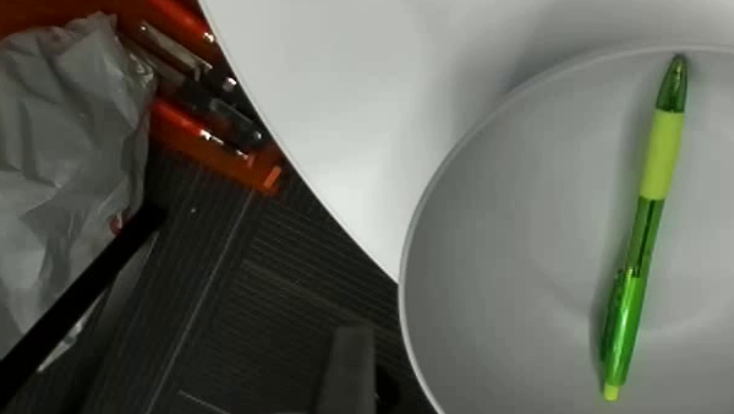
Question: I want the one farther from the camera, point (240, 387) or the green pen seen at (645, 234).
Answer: Point (240, 387)

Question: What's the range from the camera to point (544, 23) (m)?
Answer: 0.321 m

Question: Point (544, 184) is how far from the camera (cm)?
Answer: 33.0 cm

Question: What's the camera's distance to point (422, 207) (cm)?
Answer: 27.5 cm

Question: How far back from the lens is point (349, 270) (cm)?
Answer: 127.4 cm

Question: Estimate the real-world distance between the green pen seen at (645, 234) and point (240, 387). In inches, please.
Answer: 43.4 in

